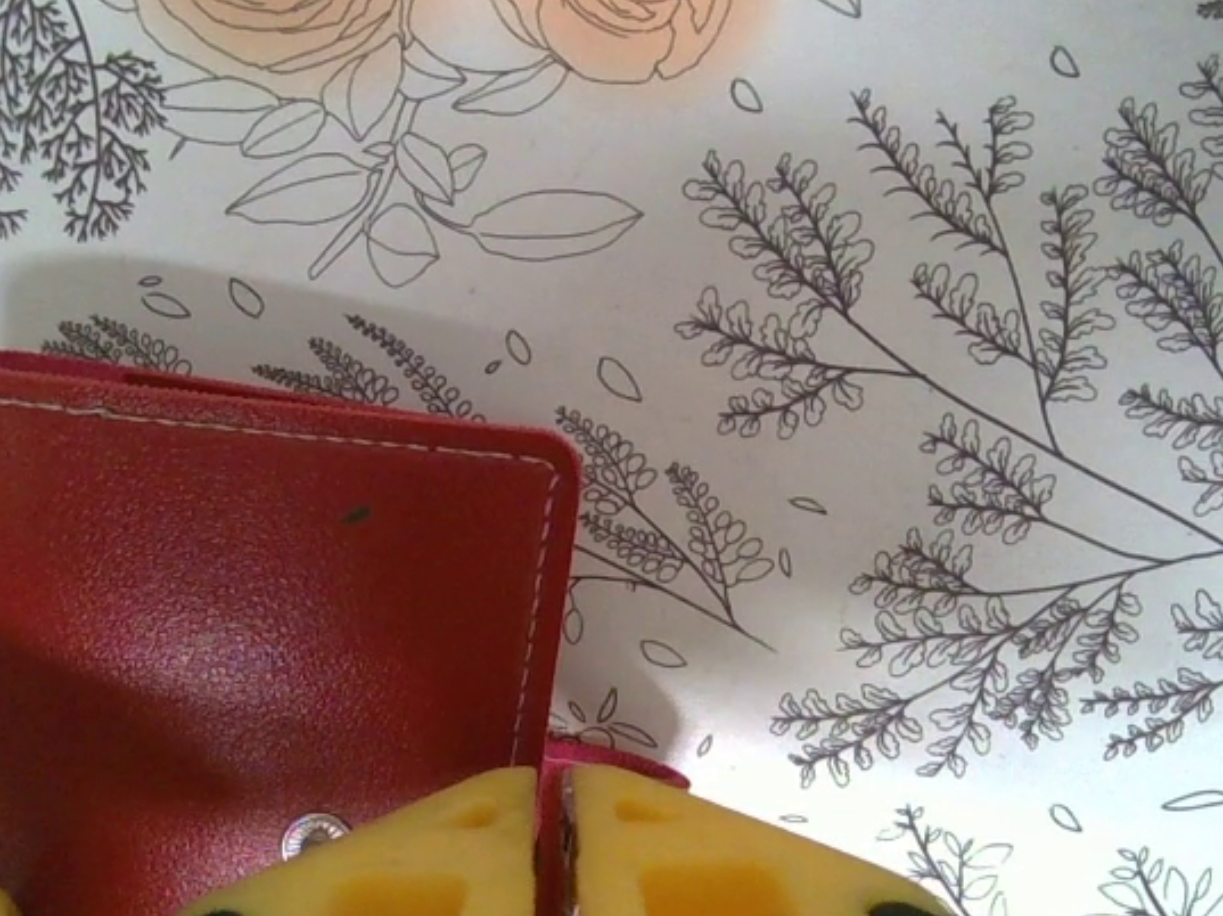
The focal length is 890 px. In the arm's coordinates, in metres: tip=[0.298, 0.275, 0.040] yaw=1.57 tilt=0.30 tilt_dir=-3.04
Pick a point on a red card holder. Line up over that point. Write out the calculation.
Red card holder: pixel (240, 611)
Spot straight below the gripper: (556, 705)
Error right in the picture ≈ -0.034 m
Error up in the picture ≈ 0.020 m
Picture right, in the arm's axes = (cos(yaw), sin(yaw)) = (cos(1.57), sin(1.57)) = (0.001, 1.000)
Picture up, in the arm's axes = (-sin(yaw), cos(yaw)) = (-1.000, 0.001)
Move = error right * picture right + error up * picture up = -0.034 * (0.001, 1.000) + 0.020 * (-1.000, 0.001) = (-0.020, -0.034) m
Goal = tip + move = (0.298, 0.275) + (-0.020, -0.034) = (0.278, 0.241) m
Distance to move = sqrt((-0.020)^2 + (-0.034)^2) = 0.039 m
Lined up already (within 0.02 m)? 0.039 >= 0.02, so no
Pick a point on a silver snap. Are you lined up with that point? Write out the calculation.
Silver snap: pixel (304, 828)
Spot straight below the gripper: (556, 705)
Error right in the picture ≈ -0.029 m
Error up in the picture ≈ -0.007 m
Picture right, in the arm's axes = (cos(yaw), sin(yaw)) = (cos(1.57), sin(1.57)) = (0.001, 1.000)
Picture up, in the arm's axes = (-sin(yaw), cos(yaw)) = (-1.000, 0.001)
Move = error right * picture right + error up * picture up = -0.029 * (0.001, 1.000) + (-0.007) * (-1.000, 0.001) = (0.007, -0.029) m
Goal = tip + move = (0.298, 0.275) + (0.007, -0.029) = (0.305, 0.246) m
Distance to move = sqrt(0.007^2 + (-0.029)^2) = 0.030 m
Lined up (within 0.02 m)? 0.030 >= 0.02, so no
